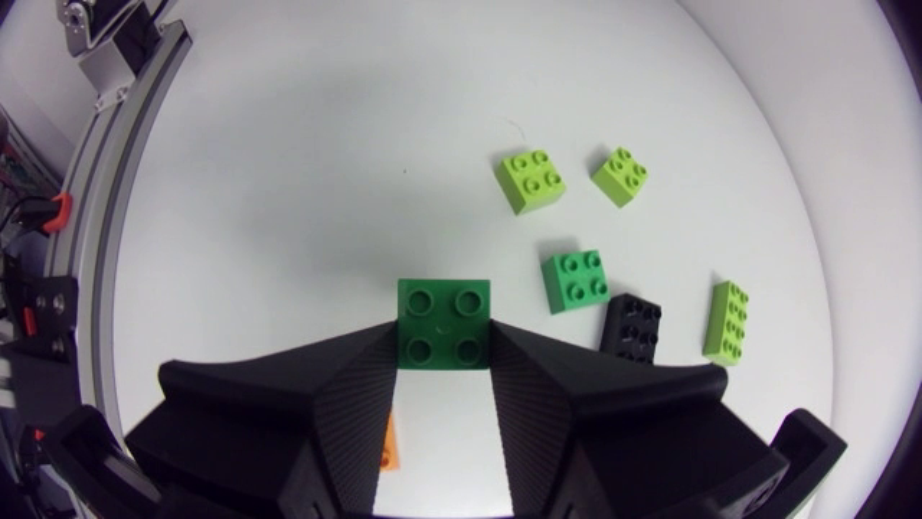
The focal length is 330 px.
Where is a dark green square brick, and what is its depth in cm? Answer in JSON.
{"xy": [442, 325], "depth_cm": 10.7}
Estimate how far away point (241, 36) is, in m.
0.23
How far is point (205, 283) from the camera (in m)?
0.16
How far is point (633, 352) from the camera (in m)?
0.16
